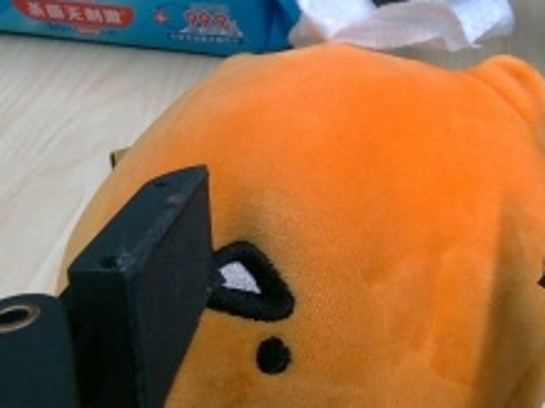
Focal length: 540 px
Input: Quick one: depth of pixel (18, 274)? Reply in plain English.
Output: Estimated at 216 mm.
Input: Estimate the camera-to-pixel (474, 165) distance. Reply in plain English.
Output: About 106 mm.
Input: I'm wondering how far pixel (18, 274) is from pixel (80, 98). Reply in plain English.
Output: Just about 97 mm.
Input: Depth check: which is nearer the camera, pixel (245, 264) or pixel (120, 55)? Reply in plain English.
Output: Pixel (245, 264) is closest.
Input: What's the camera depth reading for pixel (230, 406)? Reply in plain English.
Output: Looks like 95 mm.
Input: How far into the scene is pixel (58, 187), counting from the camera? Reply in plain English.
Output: Roughly 241 mm from the viewpoint.
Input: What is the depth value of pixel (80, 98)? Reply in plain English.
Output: Estimated at 274 mm.
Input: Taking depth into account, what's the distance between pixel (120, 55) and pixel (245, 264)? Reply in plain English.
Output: My estimate is 227 mm.
